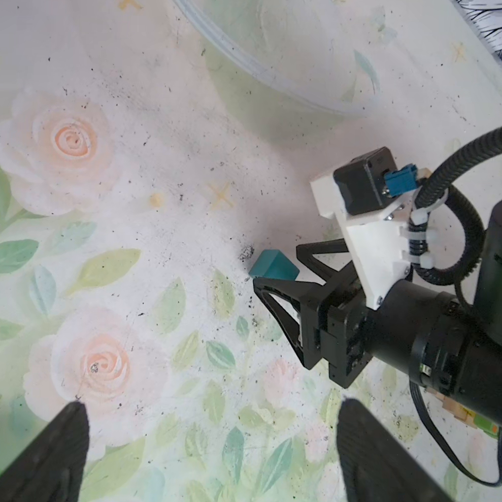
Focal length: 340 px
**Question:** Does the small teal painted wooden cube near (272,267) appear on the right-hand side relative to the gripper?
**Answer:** Yes.

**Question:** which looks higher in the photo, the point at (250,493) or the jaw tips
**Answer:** The jaw tips.

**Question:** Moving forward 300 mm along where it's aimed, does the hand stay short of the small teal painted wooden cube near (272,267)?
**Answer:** No.

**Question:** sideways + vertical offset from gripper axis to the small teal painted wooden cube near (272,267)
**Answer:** 56 mm to the right, 87 mm down.

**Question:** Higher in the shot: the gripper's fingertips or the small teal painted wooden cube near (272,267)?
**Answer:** The small teal painted wooden cube near (272,267).

